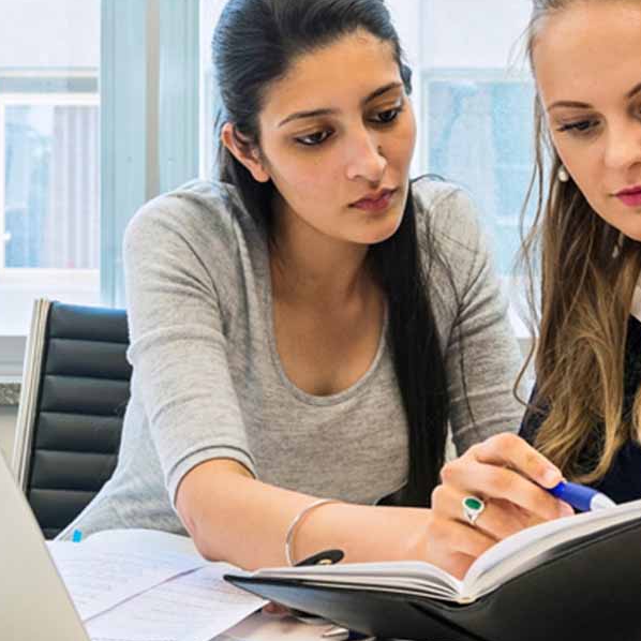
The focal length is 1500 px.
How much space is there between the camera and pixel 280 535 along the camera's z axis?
53.1 inches

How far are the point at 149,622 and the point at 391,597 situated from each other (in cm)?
25

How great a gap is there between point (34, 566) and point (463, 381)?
3.30ft

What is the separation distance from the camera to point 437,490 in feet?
3.86

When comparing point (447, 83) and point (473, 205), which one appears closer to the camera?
point (473, 205)

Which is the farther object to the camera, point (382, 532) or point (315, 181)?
point (315, 181)

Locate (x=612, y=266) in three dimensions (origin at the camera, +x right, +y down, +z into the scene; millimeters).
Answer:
(283, -52, 1437)

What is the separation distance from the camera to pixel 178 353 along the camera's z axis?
1.59m

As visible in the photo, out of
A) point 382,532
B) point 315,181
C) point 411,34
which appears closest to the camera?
point 382,532

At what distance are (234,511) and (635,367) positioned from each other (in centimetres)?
40

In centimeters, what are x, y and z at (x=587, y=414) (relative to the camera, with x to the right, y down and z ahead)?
(25, 9, 139)

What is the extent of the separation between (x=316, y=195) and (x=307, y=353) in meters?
0.20

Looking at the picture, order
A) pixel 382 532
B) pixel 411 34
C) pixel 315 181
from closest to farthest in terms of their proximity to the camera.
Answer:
pixel 382 532, pixel 315 181, pixel 411 34

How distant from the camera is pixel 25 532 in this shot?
82cm

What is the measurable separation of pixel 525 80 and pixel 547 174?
131cm

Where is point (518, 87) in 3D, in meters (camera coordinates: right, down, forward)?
(0.37, -0.44, 2.77)

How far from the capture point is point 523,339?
8.91 ft

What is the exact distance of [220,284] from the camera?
5.67ft

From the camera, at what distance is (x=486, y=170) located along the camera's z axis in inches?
109

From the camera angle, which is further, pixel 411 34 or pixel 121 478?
pixel 411 34

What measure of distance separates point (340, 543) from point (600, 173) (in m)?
0.40

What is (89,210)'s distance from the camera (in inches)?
112

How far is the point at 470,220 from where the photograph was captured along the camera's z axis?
6.13 ft
